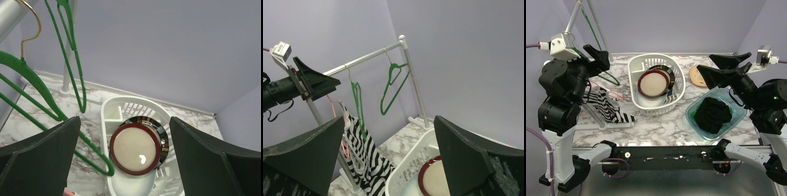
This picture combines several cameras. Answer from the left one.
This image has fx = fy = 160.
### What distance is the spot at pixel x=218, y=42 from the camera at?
680 mm

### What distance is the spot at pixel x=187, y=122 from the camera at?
943 mm

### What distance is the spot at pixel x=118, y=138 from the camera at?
625 mm

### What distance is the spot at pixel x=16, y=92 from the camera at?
675 mm

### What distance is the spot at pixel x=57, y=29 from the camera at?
630 mm

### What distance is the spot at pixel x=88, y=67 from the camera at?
782 mm

